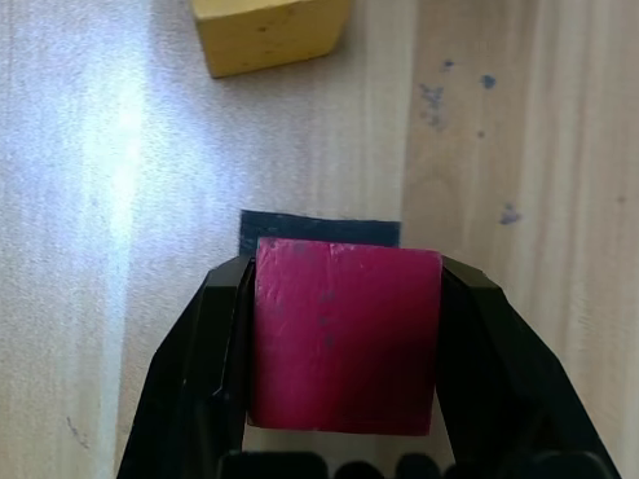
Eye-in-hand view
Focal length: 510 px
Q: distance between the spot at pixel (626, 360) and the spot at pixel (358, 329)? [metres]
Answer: Approx. 0.11 m.
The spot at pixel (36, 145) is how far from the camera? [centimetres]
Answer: Approx. 15 cm.
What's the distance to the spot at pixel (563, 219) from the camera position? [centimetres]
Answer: Approx. 17 cm.
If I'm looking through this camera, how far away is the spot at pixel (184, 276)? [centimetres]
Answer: Approx. 15 cm.
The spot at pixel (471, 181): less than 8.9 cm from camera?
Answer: No.
